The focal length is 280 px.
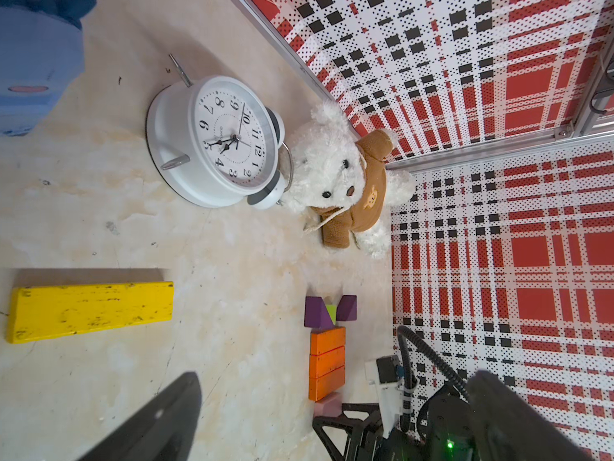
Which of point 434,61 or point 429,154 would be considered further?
point 429,154

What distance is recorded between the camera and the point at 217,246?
299 millimetres

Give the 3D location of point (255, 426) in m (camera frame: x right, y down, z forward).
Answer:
(-0.056, 0.209, 0.322)

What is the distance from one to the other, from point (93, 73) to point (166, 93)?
4.8 cm

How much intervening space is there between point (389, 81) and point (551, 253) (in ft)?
1.71

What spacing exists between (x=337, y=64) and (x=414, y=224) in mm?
462

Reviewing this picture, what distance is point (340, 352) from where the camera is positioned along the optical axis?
460mm

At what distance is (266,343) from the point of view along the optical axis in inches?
13.60

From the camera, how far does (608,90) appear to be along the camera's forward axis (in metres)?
0.42

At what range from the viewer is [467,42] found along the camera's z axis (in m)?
0.43

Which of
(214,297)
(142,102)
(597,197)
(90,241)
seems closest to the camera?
(90,241)

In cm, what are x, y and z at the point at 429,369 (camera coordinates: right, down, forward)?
(32.4, 34.0, 69.8)

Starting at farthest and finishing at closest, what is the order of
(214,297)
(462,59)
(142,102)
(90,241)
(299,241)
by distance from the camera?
(462,59)
(299,241)
(214,297)
(142,102)
(90,241)

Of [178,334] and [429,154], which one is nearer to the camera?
[178,334]

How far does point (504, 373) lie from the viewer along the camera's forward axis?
60.4 cm

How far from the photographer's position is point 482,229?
2.227 ft

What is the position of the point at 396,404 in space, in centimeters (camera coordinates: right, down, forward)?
(13.1, 23.7, 39.1)

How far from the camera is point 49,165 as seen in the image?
7.86 inches

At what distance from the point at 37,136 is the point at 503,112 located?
0.74 meters

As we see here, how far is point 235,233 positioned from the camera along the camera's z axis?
31.8 centimetres

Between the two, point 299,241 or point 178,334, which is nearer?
point 178,334

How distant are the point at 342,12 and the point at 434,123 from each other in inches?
13.56

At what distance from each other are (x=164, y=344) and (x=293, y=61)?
419mm
